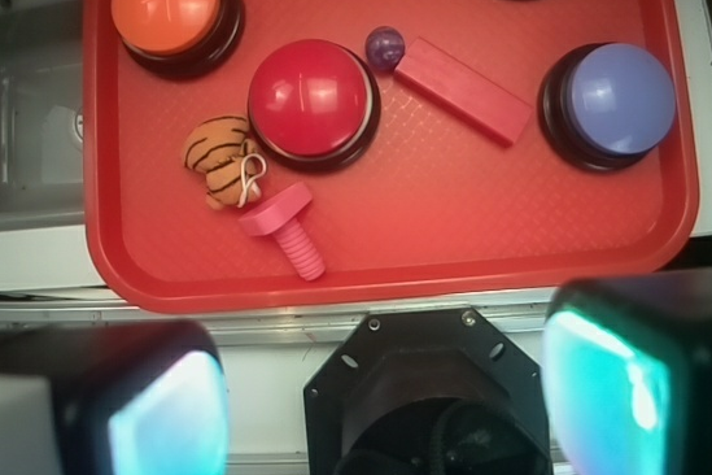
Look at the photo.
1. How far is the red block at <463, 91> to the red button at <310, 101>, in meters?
Approximately 0.098 m.
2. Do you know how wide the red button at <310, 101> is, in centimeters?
Something like 8.1 cm.
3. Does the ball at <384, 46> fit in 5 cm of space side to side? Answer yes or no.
Yes.
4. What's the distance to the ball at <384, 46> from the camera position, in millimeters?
Approximately 266 mm.
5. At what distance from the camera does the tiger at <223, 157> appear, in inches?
Maybe 10.1 in.
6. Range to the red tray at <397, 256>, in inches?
I'd estimate 11.2 in.
